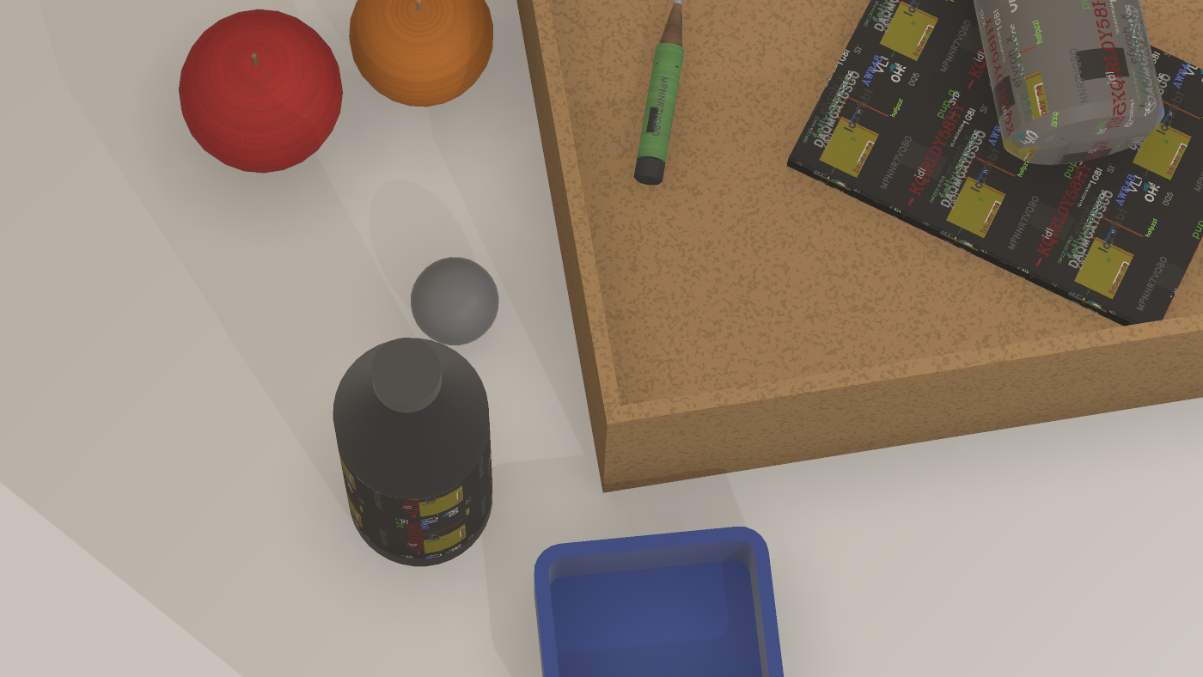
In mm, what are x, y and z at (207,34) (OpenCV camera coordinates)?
(-191, -147, 1822)

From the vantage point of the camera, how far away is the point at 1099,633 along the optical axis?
1.801m

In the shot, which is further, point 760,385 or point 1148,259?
point 1148,259

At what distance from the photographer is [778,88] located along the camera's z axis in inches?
73.98

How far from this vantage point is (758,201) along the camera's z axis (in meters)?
1.861

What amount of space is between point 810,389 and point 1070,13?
0.236m

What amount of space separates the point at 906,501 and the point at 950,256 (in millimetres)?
126

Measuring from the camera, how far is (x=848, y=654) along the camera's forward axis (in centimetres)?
179.7

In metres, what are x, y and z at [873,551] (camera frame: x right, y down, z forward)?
(0.131, 0.103, 1.812)

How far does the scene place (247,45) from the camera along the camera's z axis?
1.807 metres

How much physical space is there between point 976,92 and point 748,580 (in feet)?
0.895

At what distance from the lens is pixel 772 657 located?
175.3cm

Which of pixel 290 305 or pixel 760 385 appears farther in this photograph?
pixel 290 305

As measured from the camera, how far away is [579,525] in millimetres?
1813

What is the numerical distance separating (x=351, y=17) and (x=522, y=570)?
0.284 m

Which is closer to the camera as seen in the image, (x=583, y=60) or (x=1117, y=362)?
(x=1117, y=362)

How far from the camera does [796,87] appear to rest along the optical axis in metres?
1.879
